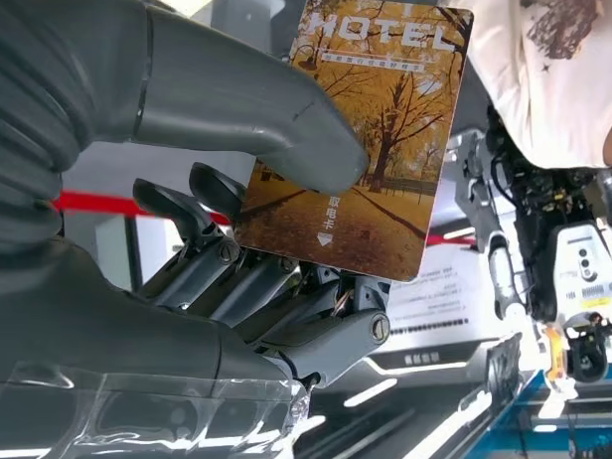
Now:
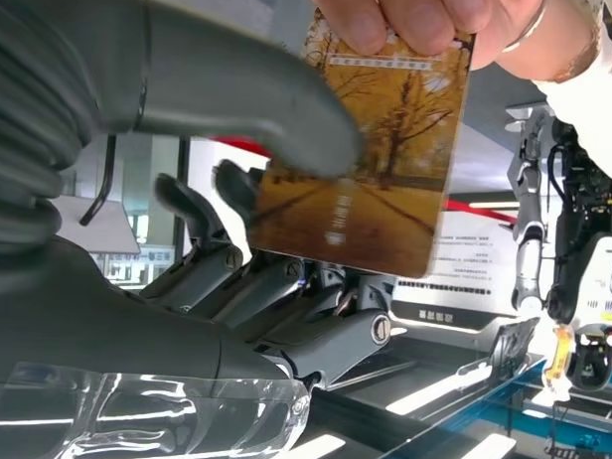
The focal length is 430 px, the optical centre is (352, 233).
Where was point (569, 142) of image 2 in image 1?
[505, 152]
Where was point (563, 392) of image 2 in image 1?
[570, 390]
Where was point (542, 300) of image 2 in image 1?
[524, 304]
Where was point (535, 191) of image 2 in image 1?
[488, 203]
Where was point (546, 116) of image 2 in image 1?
[478, 136]
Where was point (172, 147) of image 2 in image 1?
[120, 248]
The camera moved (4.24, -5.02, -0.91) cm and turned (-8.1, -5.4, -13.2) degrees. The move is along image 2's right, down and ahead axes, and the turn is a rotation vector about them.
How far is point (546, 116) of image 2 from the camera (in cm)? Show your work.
Same point in image 1: (478, 136)
Lens distortion: small
Corrected for the turn = (478, 136) rotated by (8.1, 5.4, 13.2) degrees = (557, 105)
Parallax in x = 557 - 546 = 11 px
Pixels from centre = 557 - 352 = 205 px
Depth = (focal length · move right - pixels from centre · move ahead) / parallax = (430 · 4.24 - 205 · (-0.91)) / 11 = (1823.2 - (-186.55)) / 11 = 2009.75 / 11 = 182.7 cm
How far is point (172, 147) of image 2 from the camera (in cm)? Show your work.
Same point in image 1: (120, 248)
Lens distortion: small
Corrected for the turn = (120, 248) rotated by (8.1, 5.4, 13.2) degrees = (176, 141)
Parallax in y = 141 - 147 = -6 px, too small to triangulate
Depth ≈ 395.4 cm
